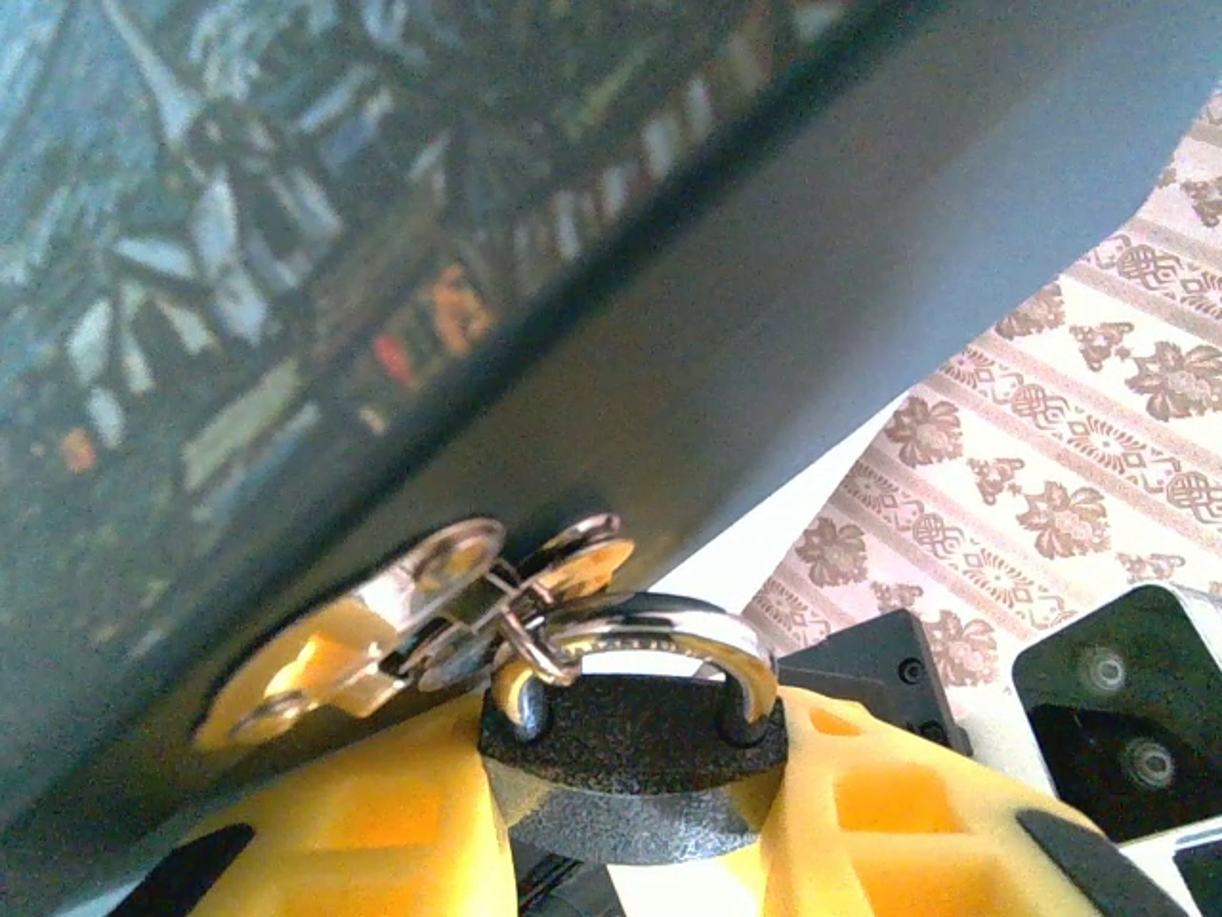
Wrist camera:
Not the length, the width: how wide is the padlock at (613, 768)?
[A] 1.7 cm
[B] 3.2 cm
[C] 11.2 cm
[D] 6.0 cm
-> B
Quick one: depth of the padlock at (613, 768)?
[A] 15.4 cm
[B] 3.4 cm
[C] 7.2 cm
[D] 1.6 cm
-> C
